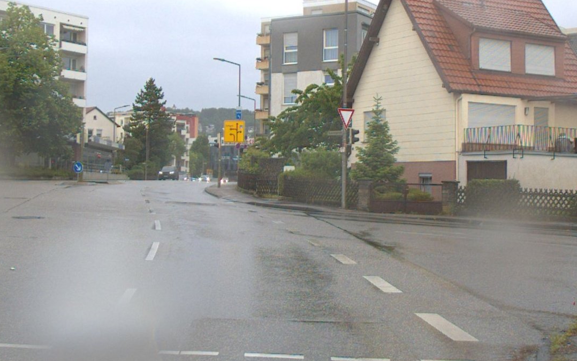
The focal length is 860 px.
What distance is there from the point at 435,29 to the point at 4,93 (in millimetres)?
45984

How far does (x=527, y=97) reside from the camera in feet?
111

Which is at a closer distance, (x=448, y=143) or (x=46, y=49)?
(x=448, y=143)

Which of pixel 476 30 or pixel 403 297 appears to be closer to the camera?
pixel 403 297

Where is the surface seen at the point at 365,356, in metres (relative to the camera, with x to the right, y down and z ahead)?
(0.63, 1.39, 7.13)

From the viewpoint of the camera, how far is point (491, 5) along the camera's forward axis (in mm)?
37404

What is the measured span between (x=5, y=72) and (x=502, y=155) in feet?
162

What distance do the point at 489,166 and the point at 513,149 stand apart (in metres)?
1.46

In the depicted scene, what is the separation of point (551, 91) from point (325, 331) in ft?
95.4

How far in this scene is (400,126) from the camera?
35.8 m

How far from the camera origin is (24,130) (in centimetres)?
7505

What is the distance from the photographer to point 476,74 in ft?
110

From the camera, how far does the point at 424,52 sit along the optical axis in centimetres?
3447

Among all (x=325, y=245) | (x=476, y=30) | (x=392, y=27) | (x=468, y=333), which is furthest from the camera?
(x=392, y=27)

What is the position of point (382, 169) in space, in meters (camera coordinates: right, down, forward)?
(3.49, -0.39, 31.87)

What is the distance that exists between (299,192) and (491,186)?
8.60 meters

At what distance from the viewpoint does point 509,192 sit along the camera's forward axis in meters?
27.5

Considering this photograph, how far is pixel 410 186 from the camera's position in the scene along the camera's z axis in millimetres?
32336

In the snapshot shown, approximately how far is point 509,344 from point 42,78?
236 feet

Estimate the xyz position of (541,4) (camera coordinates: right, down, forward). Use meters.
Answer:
(11.62, -7.71, 39.42)

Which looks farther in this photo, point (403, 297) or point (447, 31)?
point (447, 31)

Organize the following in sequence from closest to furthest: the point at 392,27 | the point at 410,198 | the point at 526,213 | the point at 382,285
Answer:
the point at 382,285
the point at 526,213
the point at 410,198
the point at 392,27

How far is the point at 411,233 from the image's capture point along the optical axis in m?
20.5
